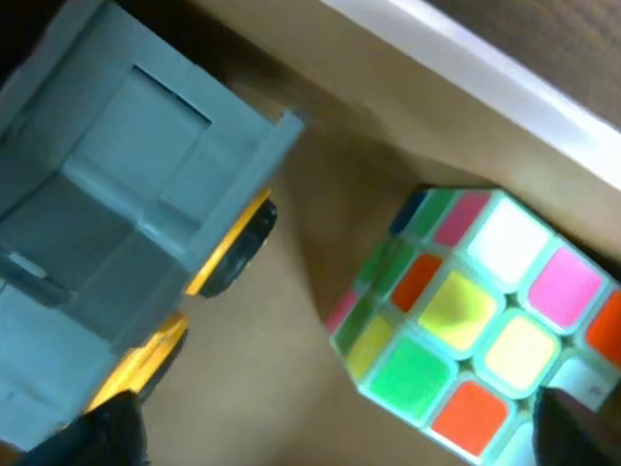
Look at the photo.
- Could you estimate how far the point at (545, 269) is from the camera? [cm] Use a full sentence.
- In camera coordinates, the point at (545, 269) has a depth of 11.8 cm.
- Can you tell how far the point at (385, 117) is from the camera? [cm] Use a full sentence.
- In camera coordinates, the point at (385, 117) has a depth of 11.1 cm.
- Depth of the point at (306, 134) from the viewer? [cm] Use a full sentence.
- From the lens, the point at (306, 134) is about 16.5 cm away.
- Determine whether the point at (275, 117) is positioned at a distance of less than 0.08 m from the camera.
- No.
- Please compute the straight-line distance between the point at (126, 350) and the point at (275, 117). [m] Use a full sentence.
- Between the point at (126, 350) and the point at (275, 117), the distance is 0.094 m.
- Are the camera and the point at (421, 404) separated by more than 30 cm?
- No.
